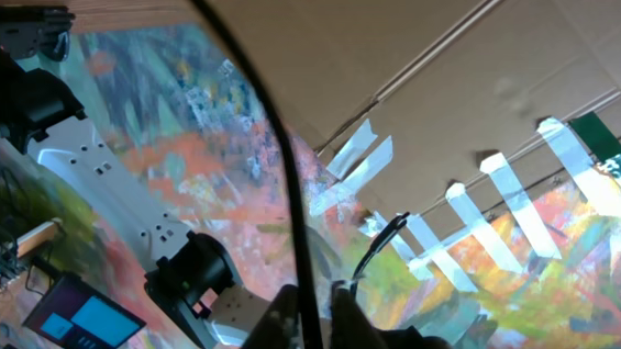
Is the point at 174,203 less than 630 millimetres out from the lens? No
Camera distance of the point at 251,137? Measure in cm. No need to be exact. ~102 centimetres
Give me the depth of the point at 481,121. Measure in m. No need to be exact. ~0.81 metres
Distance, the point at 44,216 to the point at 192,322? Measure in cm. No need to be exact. ~137 centimetres
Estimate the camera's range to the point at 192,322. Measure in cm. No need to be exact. ~42 centimetres
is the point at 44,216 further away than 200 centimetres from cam No
